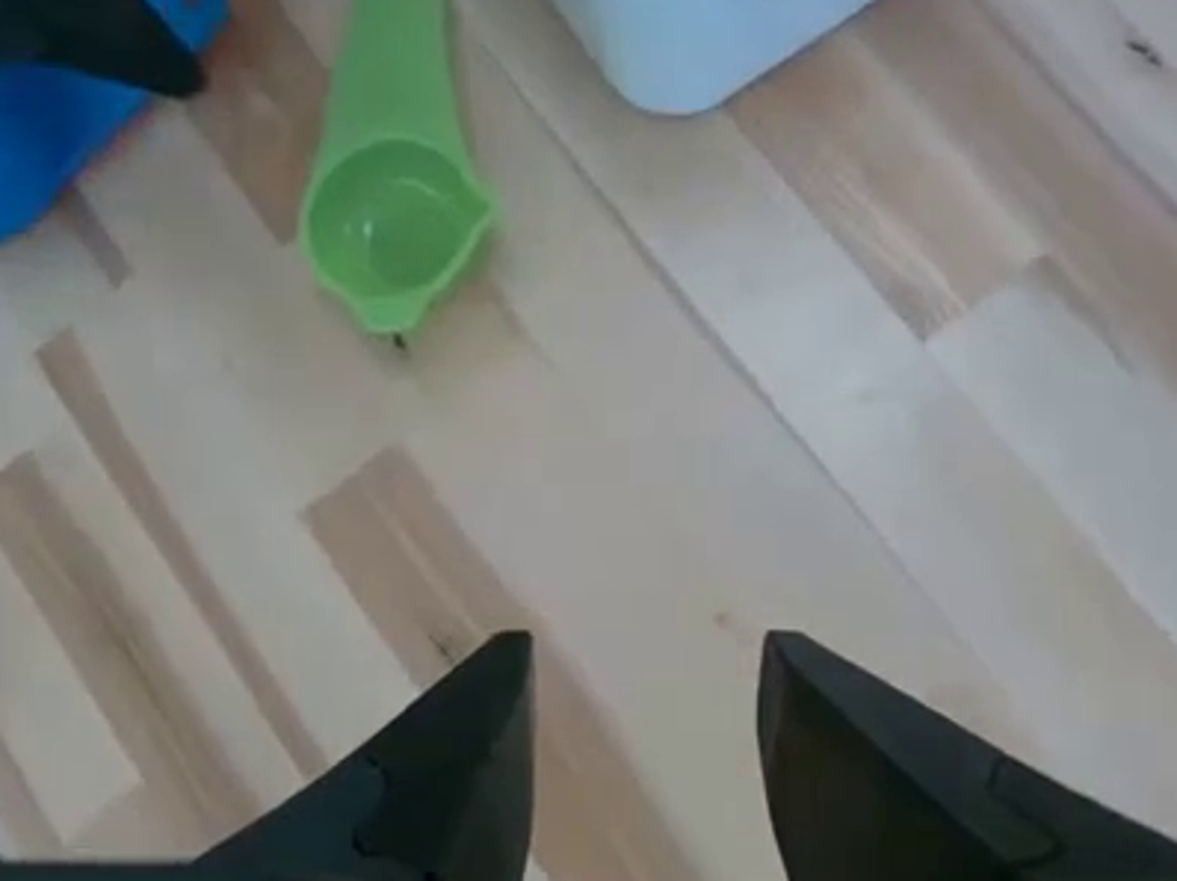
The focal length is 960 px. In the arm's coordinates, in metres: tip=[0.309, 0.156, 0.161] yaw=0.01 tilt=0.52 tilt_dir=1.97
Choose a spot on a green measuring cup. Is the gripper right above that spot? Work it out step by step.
Green measuring cup: pixel (400, 205)
Spot straight below the gripper: (723, 651)
Error right in the image ~ -0.093 m
Error up in the image ~ 0.132 m
Image right, in the arm's axes = (cos(yaw), sin(yaw)) = (cos(0.01), sin(0.01)) = (1.000, 0.010)
Image up, in the arm's axes = (-sin(yaw), cos(yaw)) = (-0.010, 1.000)
Move = error right * image right + error up * image up = -0.093 * (1.000, 0.010) + 0.132 * (-0.010, 1.000) = (-0.094, 0.131) m
Target = tip + move = (0.309, 0.156) + (-0.094, 0.131) = (0.215, 0.287) m
Distance to move = sqrt((-0.094)**2 + 0.131**2) = 0.161 m
Lined up (within 0.02 m)? 0.161 >= 0.02, so no
